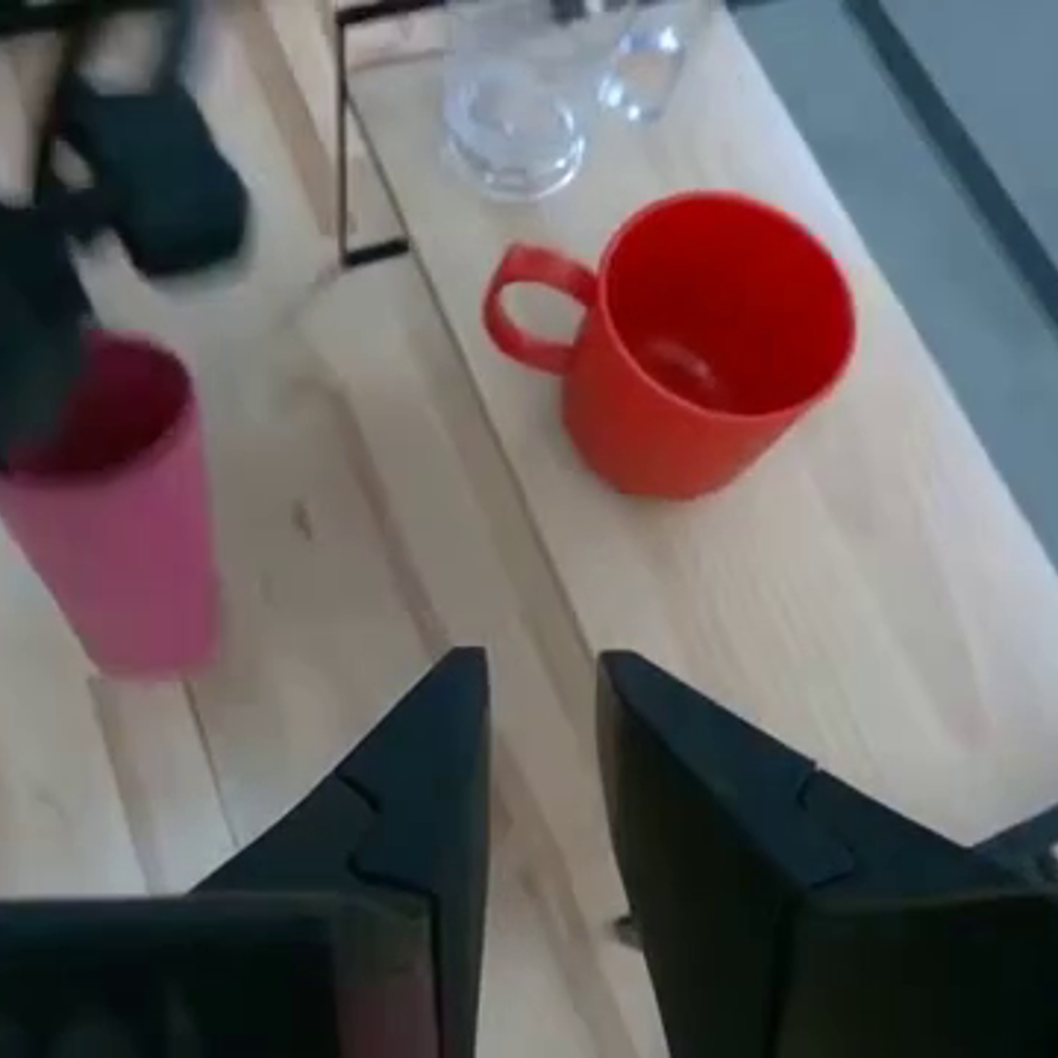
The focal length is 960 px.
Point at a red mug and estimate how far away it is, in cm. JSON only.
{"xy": [703, 354], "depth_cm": 38.5}
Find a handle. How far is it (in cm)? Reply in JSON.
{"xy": [542, 265], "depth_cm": 32.3}
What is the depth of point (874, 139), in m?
1.780
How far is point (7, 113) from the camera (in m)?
0.582
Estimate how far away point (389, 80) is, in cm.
43.8
